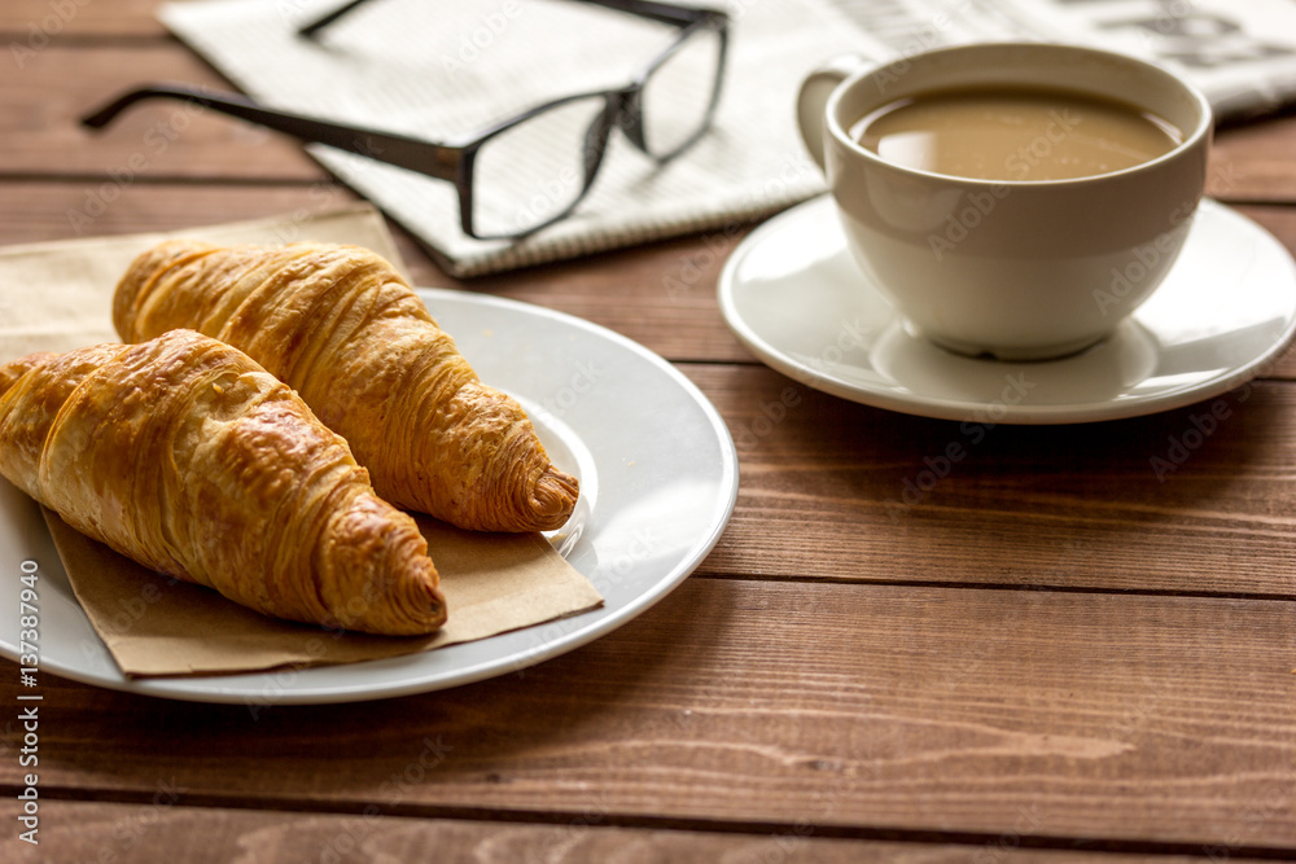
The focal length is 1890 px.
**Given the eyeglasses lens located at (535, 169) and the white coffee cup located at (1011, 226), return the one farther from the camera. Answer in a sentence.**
Comparing the eyeglasses lens located at (535, 169) with the white coffee cup located at (1011, 226), the object at greater depth is the eyeglasses lens.

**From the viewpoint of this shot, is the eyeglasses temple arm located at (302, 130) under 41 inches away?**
Yep

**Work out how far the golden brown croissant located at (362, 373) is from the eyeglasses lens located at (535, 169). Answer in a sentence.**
The golden brown croissant located at (362, 373) and the eyeglasses lens located at (535, 169) sit about 7.2 inches from each other.

